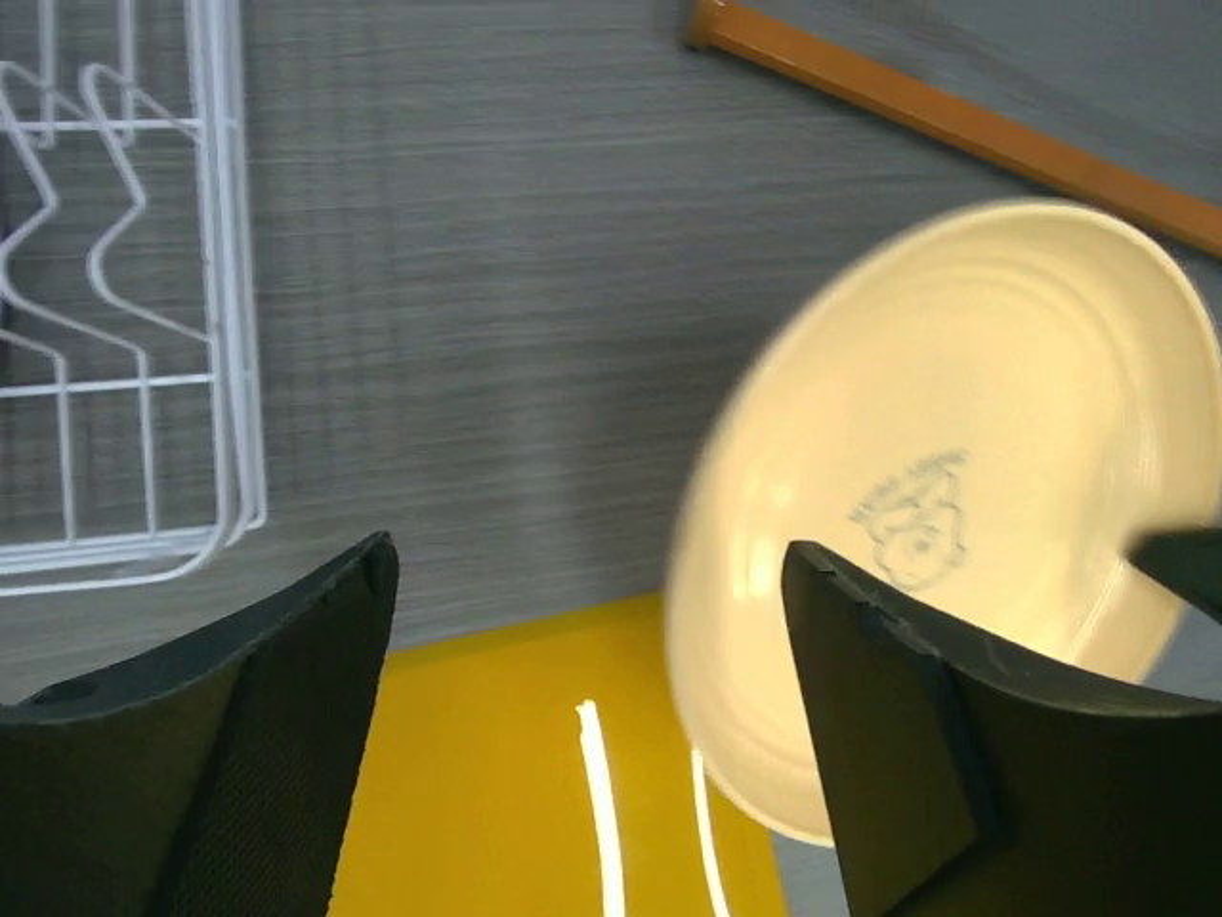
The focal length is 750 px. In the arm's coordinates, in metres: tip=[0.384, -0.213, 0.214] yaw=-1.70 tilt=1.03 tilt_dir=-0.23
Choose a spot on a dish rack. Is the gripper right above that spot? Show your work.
Dish rack: at (134, 478)
Spot straight below the gripper: (530, 564)
Offset right in the image: about -0.168 m
Offset up in the image: about 0.036 m
Image right, in the arm's axes = (cos(yaw), sin(yaw)) = (cos(-1.70), sin(-1.70)) = (-0.129, -0.992)
Image up, in the arm's axes = (-sin(yaw), cos(yaw)) = (0.992, -0.129)
Move = offset right * image right + offset up * image up = -0.168 * (-0.129, -0.992) + 0.036 * (0.992, -0.129) = (0.057, 0.162) m
New position = tip + move = (0.384, -0.213) + (0.057, 0.162) = (0.441, -0.051) m
Distance to move = sqrt(0.057^2 + 0.162^2) = 0.172 m
Lined up (within 0.02 m)? 0.172 >= 0.02, so no
